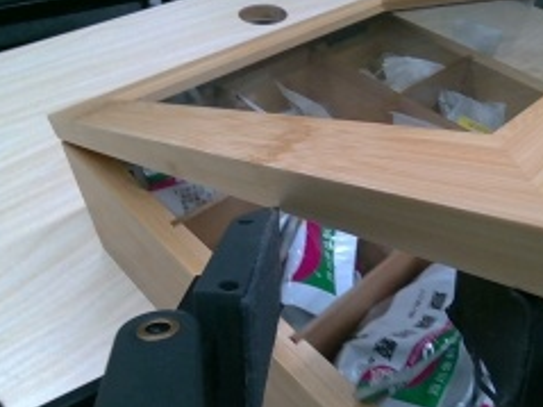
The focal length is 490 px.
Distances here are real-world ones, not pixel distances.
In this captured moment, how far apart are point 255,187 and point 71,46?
0.411m

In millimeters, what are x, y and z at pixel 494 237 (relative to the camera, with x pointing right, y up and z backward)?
(31, -5, -66)

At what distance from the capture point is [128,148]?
7.59 inches

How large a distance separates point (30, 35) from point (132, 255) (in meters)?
1.772

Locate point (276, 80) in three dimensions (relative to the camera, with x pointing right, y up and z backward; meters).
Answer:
(0.003, 0.070, -0.286)

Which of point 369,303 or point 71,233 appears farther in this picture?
point 71,233

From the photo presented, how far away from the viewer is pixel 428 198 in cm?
7.4

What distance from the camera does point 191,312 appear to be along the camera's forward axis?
0.076 meters

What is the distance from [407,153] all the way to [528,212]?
0.029 meters

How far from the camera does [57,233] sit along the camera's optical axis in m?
0.300

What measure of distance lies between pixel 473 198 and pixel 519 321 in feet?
0.066

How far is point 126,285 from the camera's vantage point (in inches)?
10.66

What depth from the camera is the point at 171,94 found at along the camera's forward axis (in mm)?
258

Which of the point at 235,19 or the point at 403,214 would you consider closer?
the point at 403,214

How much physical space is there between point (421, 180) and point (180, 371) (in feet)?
0.152

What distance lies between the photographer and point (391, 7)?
13.35 inches

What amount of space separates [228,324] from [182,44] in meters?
0.431

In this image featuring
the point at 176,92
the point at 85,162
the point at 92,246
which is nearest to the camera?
the point at 85,162

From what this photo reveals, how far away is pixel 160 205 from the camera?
205 mm

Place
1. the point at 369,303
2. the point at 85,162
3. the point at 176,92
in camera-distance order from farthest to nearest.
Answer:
the point at 176,92 > the point at 85,162 > the point at 369,303

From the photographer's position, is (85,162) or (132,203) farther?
(85,162)

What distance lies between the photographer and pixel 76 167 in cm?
24.6

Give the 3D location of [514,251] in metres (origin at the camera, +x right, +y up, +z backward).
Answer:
(0.034, -0.007, -0.065)
